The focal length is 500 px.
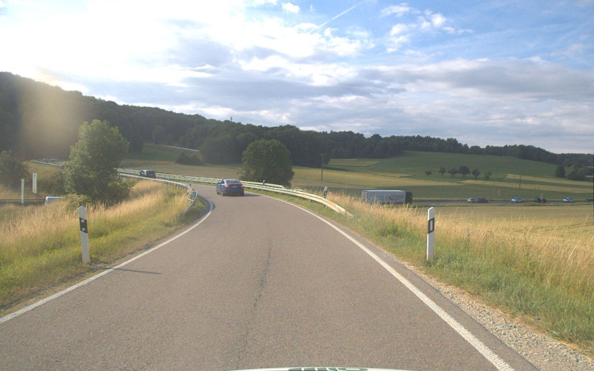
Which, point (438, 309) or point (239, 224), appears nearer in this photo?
point (438, 309)

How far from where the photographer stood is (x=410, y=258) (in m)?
9.86

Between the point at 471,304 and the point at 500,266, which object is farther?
the point at 500,266

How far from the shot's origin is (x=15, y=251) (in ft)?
33.5

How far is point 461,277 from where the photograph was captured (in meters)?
7.56

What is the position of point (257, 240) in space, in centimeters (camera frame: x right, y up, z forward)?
(-119, -148, 1337)

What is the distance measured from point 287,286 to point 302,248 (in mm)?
4262

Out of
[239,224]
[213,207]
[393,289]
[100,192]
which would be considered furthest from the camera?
[100,192]

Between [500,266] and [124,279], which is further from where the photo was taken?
[500,266]

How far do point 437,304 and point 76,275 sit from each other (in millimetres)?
5956

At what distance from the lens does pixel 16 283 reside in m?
7.29

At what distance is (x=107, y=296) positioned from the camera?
6802 mm

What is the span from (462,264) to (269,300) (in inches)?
146

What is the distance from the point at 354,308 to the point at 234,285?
2.16 metres

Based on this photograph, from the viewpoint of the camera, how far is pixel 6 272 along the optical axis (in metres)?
8.03

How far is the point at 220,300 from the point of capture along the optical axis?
6.41m

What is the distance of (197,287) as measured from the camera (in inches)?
289

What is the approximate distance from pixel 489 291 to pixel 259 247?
6091 mm

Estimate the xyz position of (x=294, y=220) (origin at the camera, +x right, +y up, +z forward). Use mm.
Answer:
(-280, -1411, 19598)

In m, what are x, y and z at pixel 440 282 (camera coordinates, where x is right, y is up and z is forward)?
(2.14, -1.48, 7.74)

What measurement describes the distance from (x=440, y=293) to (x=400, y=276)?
124 centimetres

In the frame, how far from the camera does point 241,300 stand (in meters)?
6.53

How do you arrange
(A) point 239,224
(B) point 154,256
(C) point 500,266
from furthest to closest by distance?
(A) point 239,224 → (B) point 154,256 → (C) point 500,266
